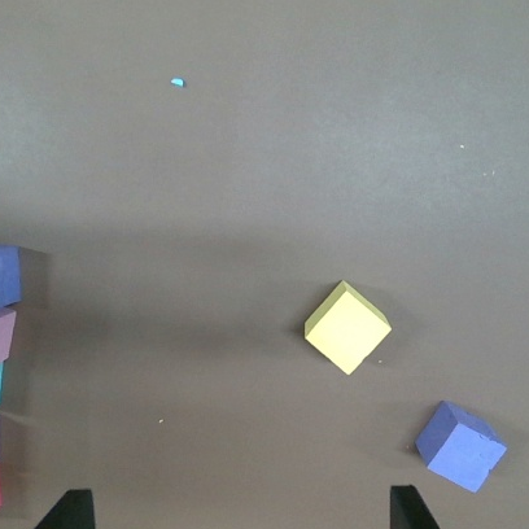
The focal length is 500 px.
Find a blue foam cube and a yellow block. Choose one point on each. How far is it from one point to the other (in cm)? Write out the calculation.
Blue foam cube: at (459, 445), depth: about 50.3 cm
Yellow block: at (346, 327), depth: about 48.3 cm
Gap in the image plane: about 16.7 cm
Depth gap = 50.3 - 48.3 = 2.0 cm
Total distance = sqrt(gap in the image plane^2 + depth gap^2) = sqrt(16.7^2 + 2.0^2) = 16.8 cm
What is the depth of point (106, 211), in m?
0.532
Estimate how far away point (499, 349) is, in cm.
53.8
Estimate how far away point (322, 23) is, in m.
0.478
